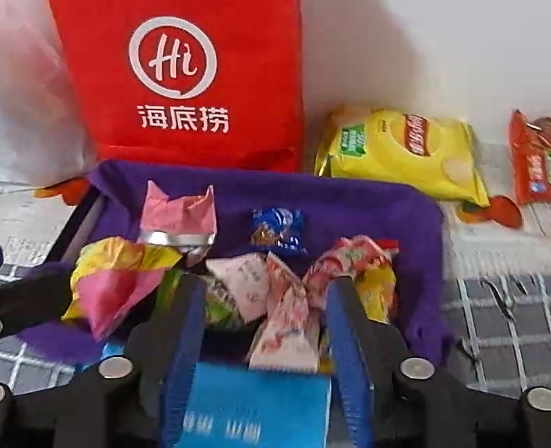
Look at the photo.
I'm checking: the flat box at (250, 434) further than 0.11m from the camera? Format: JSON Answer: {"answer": true}
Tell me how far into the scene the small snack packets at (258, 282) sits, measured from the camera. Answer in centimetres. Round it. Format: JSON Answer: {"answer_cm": 34}
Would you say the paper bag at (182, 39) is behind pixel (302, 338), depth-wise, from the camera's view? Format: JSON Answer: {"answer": true}
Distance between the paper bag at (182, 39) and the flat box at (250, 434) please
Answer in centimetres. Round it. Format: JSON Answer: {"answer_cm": 31}
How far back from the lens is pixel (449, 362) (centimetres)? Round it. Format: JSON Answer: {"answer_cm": 31}
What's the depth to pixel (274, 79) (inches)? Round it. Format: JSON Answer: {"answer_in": 14}
